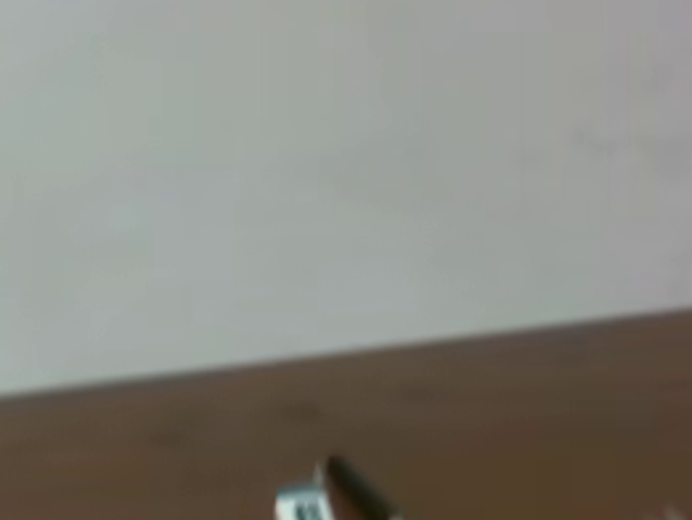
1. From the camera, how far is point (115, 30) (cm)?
54.3 cm
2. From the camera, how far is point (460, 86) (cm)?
61.2 cm
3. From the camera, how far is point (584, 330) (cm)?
67.9 cm
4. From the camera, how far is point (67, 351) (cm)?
60.5 cm
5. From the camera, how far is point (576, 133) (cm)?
64.5 cm
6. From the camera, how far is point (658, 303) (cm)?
70.5 cm
